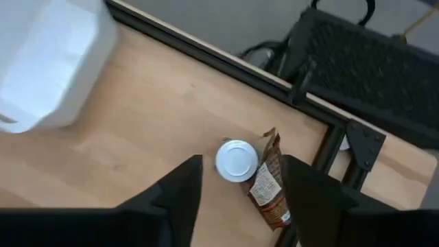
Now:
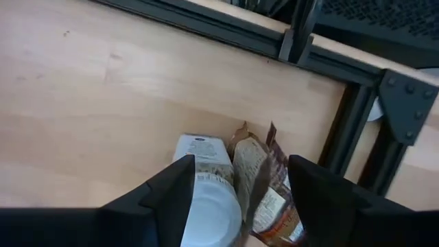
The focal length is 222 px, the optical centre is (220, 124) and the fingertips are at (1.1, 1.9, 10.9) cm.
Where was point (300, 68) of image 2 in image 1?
[298, 110]
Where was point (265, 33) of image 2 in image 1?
[280, 86]
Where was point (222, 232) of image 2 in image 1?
[246, 169]
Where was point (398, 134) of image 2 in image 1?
[359, 161]
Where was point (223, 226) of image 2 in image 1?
[247, 165]
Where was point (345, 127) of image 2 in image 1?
[325, 151]
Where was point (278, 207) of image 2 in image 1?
[276, 191]
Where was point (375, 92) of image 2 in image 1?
[344, 132]
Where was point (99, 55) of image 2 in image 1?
[184, 84]
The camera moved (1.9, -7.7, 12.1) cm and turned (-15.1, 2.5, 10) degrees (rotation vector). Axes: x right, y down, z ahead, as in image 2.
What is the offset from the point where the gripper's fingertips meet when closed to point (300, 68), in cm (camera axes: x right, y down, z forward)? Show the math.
In image 1: (298, 110)
Lens distortion: small
Without the rotation = (298, 110) rotated by (15.1, -2.5, -10) degrees = (283, 36)
Disparity in y = 36 − 68 = -32 px
Pixels from centre = 36 − 124 = -88 px
Depth = (focal length × move down − pixels from centre × move ahead) / disparity = (222 × (-7.7) − (-88) × 12.1) / (-32) = (-1709.4 − (-1064.8)) / (-32) = -644.6 / (-32) = 20.1 cm
Right of the camera = (x − centre x) × depth / focal length = (300 − 220) × 20.1 / 222 = 7.2 cm
Down from the camera = (y − centre y) × depth / focal length = (68 − 124) × 20.1 / 222 = -5.1 cm
Offset = (right, down, depth) − fingertips = (7.2, -5.1, 20.1) − (1.1, 1.9, 10.9) = (6.1, -7.0, 9.2) cm
Between the fingers? no
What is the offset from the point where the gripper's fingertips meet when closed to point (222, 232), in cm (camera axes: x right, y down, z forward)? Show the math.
In image 1: (246, 169)
Lens distortion: small
Without the rotation = (246, 169) rotated by (15.1, -2.5, -10) degrees = (238, 106)
Disparity in y = 106 − 232 = -126 px
Pixels from centre = 106 − 124 = -18 px
Depth = (focal length × move down − pixels from centre × move ahead) / disparity = (222 × (-7.7) − (-18) × 12.1) / (-126) = (-1709.4 − (-217.8)) / (-126) = -1491.6 / (-126) = 11.8 cm
Right of the camera = (x − centre x) × depth / focal length = (222 − 220) × 11.8 / 222 = 0.1 cm
Down from the camera = (y − centre y) × depth / focal length = (232 − 124) × 11.8 / 222 = 5.7 cm
Offset = (right, down, depth) − fingertips = (0.1, 5.7, 11.8) − (1.1, 1.9, 10.9) = (-1.0, 3.8, 0.9) cm
Between the fingers? no
